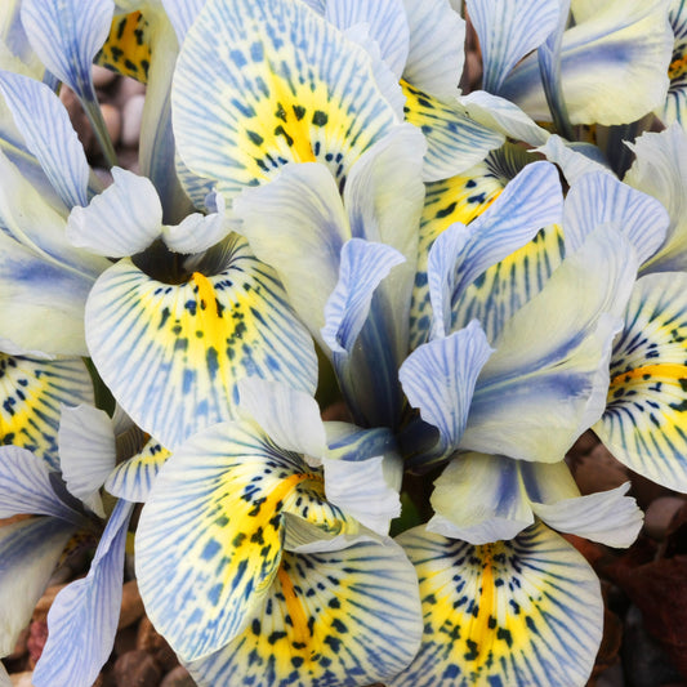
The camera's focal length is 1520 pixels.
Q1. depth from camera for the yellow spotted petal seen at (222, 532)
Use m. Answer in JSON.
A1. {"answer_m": 0.16}

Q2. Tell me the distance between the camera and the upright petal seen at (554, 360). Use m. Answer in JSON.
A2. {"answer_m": 0.17}

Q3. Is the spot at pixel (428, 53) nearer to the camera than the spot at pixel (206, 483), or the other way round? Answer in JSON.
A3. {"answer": "spot at pixel (206, 483)"}

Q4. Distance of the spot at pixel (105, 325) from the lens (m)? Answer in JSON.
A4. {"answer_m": 0.17}

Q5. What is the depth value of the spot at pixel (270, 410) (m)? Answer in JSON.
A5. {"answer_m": 0.16}

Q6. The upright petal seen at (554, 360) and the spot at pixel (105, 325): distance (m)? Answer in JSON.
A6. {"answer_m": 0.05}

